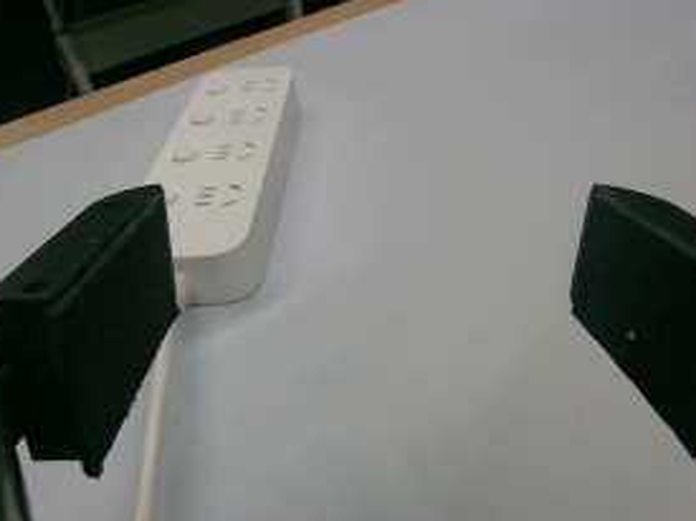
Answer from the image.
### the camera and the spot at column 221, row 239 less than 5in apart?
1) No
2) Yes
1

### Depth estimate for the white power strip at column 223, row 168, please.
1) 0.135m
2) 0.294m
2

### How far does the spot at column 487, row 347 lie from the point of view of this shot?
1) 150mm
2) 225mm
2

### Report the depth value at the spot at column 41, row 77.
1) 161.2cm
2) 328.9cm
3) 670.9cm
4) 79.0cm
1

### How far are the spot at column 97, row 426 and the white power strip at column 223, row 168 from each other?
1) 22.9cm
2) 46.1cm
1

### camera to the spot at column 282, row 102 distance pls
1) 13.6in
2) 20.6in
1

